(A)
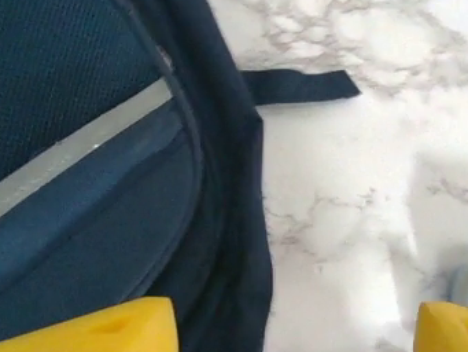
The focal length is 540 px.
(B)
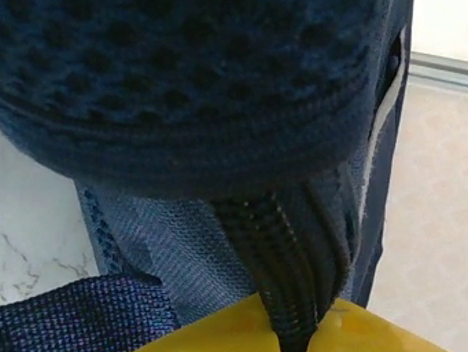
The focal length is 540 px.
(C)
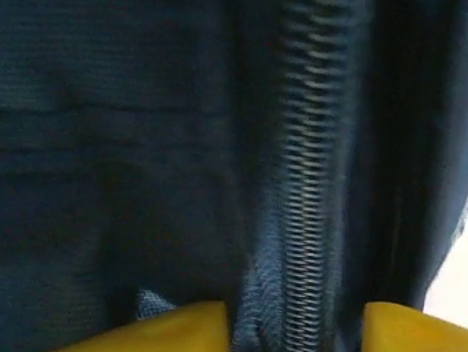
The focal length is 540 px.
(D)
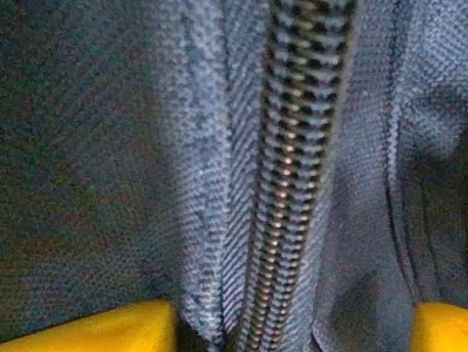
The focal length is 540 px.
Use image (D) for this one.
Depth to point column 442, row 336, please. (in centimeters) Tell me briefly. 7.6 cm.
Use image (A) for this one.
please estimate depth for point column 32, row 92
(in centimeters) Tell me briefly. Maybe 21.2 cm.
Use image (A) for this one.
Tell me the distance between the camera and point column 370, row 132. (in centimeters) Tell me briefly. Roughly 40.3 cm from the viewpoint.
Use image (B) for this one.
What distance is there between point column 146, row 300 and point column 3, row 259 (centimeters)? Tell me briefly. ~7.0 cm
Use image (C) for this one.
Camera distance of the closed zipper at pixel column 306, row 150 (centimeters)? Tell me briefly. About 6.9 cm from the camera.
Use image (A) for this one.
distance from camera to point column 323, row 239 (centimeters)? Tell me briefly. Depth: 35.5 cm.
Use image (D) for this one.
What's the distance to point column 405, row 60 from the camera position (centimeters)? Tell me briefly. Somewhere near 8.3 cm.
